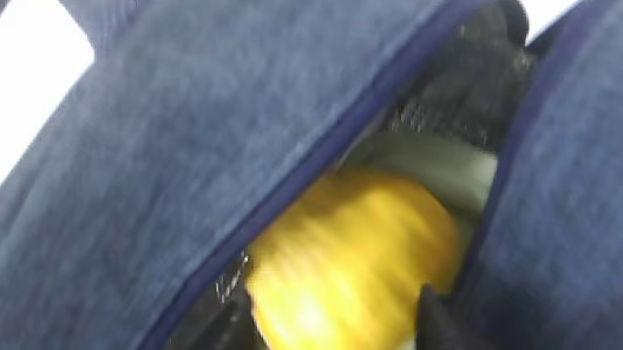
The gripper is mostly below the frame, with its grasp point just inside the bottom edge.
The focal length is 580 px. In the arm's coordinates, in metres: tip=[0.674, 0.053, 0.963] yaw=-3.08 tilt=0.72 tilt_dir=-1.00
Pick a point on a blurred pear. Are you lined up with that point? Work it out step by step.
Blurred pear: at (349, 265)
Spot straight below the gripper: (334, 335)
Gap right in the image ≈ 0.005 m
Gap up in the image ≈ 0.015 m
Image right, in the arm's axes = (cos(yaw), sin(yaw)) = (cos(-3.08), sin(-3.08)) = (-0.998, -0.062)
Image up, in the arm's axes = (-sin(yaw), cos(yaw)) = (0.062, -0.998)
Move = gap right × image right + gap up × image up = 0.005 × (-0.998, -0.062) + 0.015 × (0.062, -0.998) = (-0.004, -0.015) m
Target = tip + move = (0.674, 0.053) + (-0.004, -0.015) = (0.670, 0.038) m
Distance to move = √((-0.004)² + (-0.015)²) = 0.016 m
Lined up (within 0.02 m)? 0.016 < 0.02, so yes
